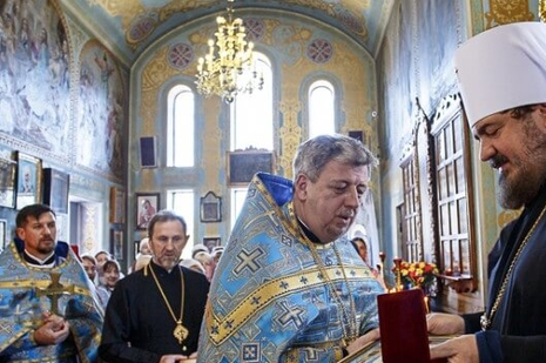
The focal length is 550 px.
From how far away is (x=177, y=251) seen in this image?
3.63 metres

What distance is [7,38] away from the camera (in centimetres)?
1046

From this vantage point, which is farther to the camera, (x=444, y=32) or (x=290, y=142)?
(x=290, y=142)

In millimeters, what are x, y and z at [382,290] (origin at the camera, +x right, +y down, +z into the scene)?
(500, 497, 2458)

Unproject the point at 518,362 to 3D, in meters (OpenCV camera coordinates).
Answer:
(0.57, 0.42, 1.21)

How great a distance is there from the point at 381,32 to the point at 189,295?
12690 millimetres

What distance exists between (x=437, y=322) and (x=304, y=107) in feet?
50.4

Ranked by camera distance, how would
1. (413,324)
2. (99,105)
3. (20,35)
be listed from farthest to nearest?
(99,105), (20,35), (413,324)

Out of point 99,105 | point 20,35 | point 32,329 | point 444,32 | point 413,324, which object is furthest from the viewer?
point 99,105

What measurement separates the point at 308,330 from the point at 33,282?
83.7 inches

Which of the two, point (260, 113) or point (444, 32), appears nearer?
point (444, 32)

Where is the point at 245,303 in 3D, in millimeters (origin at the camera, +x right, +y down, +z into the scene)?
(-97, 467, 2112)

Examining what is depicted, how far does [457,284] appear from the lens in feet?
21.9

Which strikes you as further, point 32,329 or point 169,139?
point 169,139

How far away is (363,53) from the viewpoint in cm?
1689

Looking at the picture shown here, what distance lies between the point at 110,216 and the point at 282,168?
4936 millimetres

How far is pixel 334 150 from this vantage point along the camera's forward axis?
85.4 inches

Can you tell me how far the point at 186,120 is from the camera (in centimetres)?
1737

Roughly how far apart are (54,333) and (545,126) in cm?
288

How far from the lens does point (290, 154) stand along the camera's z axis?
16531mm

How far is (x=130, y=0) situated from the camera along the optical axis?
1473cm

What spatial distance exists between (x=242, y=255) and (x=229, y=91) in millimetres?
10512

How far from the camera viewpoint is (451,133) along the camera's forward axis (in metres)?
7.10
